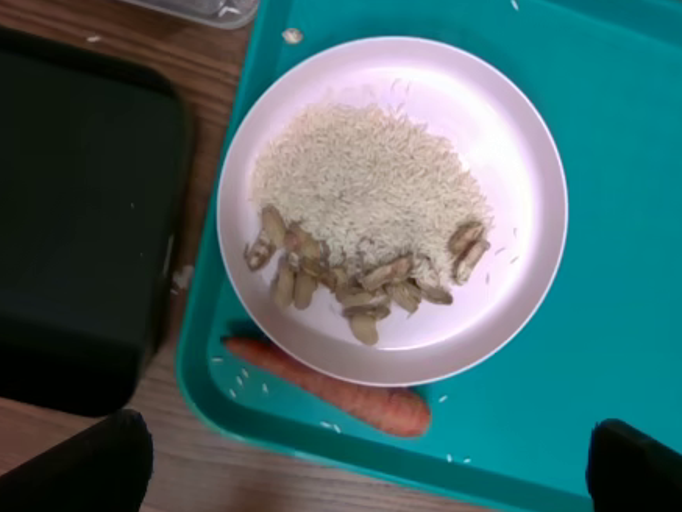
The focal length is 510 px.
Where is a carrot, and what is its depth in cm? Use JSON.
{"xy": [389, 408], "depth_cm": 29.2}
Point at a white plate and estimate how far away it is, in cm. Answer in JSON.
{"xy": [420, 74], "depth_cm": 26.8}
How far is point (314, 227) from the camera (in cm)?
28.0
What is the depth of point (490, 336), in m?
0.294
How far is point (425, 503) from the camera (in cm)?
33.1
